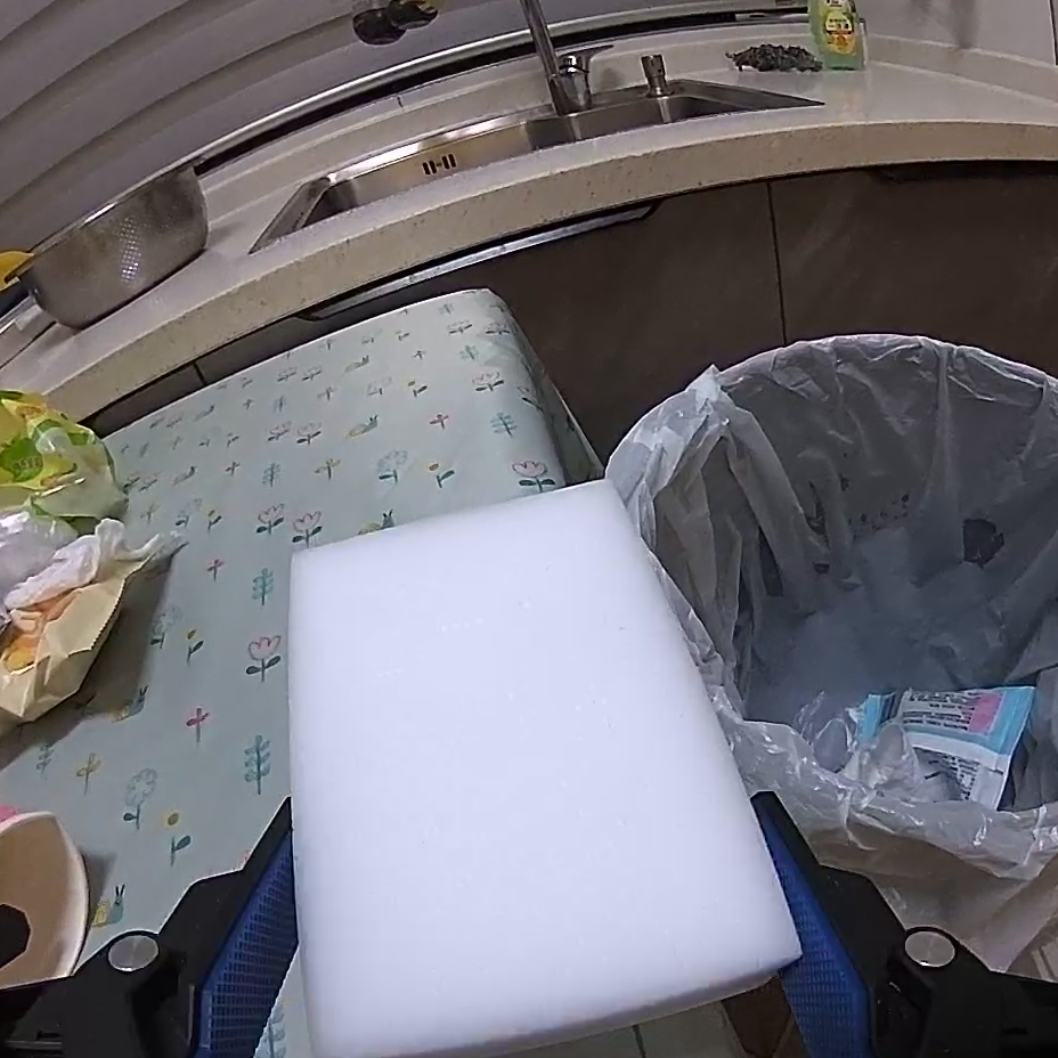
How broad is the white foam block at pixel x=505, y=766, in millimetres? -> roughly 67 mm
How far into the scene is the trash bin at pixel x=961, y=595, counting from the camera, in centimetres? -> Approximately 37.9 cm.
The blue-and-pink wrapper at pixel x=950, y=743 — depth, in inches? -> About 13.8 in from the camera.
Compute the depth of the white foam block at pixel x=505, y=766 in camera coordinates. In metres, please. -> About 0.104 m from the camera.
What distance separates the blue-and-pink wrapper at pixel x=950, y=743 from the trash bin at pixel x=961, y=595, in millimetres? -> I get 95 mm.
